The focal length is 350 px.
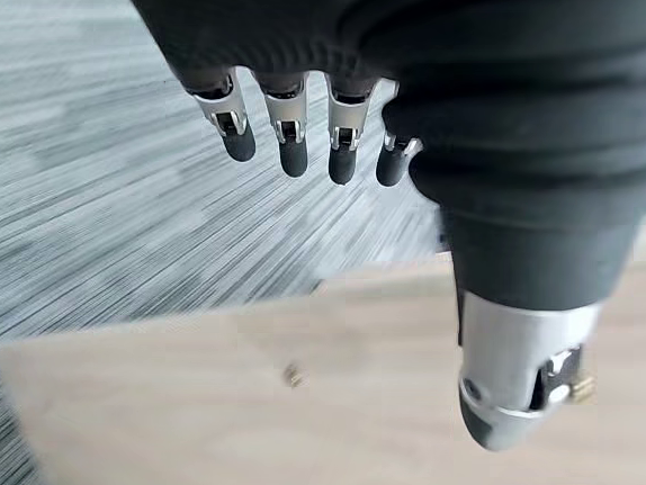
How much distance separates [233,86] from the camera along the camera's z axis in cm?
13.7

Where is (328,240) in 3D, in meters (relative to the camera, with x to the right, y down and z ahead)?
(0.017, -0.007, 1.265)

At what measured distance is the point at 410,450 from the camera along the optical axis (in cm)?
12.2

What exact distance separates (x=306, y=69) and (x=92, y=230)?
28.94 inches

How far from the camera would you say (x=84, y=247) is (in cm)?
65.6

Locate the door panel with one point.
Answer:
(232, 424)

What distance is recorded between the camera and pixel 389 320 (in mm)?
115

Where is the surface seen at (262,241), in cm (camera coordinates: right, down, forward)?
(-17.3, -0.3, 100.8)

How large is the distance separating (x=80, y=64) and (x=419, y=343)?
34.97 inches

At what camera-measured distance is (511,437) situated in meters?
0.075

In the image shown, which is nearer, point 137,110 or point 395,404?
point 395,404

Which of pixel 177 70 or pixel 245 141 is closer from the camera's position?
pixel 177 70

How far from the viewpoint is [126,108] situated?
0.781 m

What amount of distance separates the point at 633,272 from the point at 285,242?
3.334 feet

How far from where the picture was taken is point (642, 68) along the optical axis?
0.133 feet

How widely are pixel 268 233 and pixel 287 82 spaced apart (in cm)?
92.3

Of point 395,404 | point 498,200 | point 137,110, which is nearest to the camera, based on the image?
point 498,200

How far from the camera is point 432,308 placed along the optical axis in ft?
0.354
